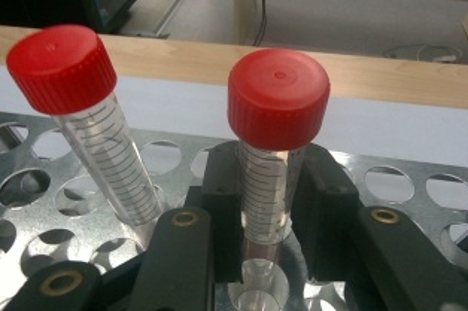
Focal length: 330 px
Can I get the width of the red cap at (61,72)? Reply in plain English. -> The red cap at (61,72) measures 20mm across.
From where this photo was taken, how far away is the red cap at (61,72)? Reply in plain English. -> From the look of it, the red cap at (61,72) is 68mm from the camera.
